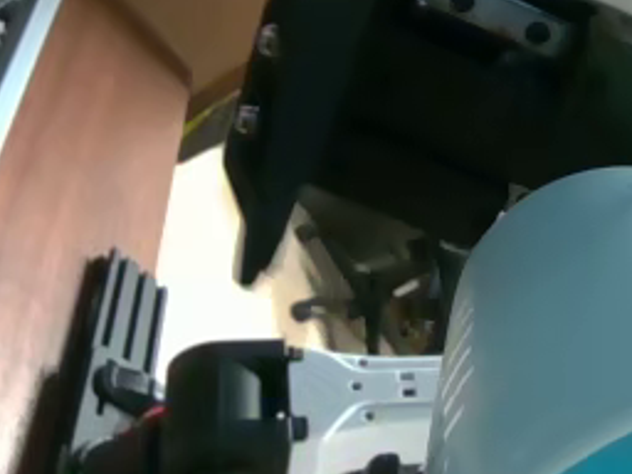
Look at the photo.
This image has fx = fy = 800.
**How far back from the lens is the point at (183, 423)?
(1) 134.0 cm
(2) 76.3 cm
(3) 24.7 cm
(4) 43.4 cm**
4

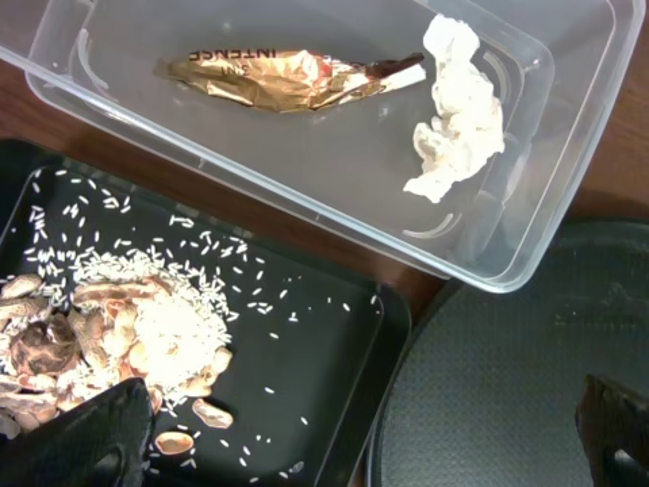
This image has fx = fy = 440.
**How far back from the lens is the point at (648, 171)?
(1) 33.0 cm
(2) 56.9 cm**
1

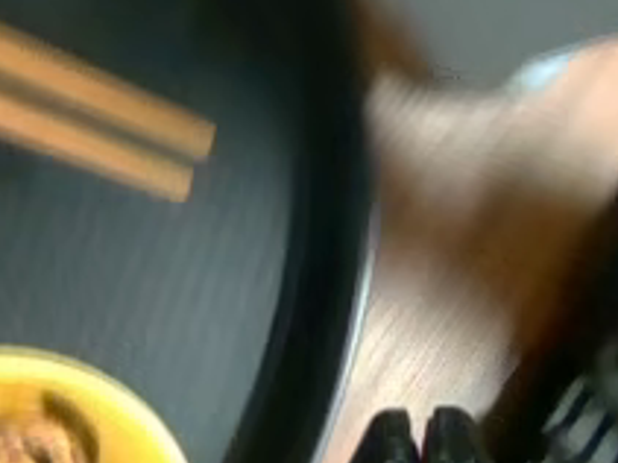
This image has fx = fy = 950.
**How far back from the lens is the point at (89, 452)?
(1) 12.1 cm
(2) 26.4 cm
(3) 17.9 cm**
2

